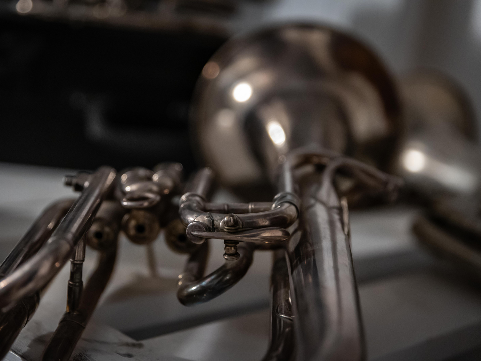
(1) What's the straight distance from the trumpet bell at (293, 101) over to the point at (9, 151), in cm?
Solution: around 29.8 centimetres
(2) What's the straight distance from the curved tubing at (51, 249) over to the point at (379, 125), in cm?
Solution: around 27.8 centimetres
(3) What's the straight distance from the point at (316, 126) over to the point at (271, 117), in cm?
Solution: around 3.0 centimetres
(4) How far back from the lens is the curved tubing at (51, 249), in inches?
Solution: around 10.3 inches
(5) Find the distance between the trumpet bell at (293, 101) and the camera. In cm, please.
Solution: around 44.9 centimetres
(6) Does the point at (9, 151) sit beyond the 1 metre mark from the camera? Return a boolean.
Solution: false
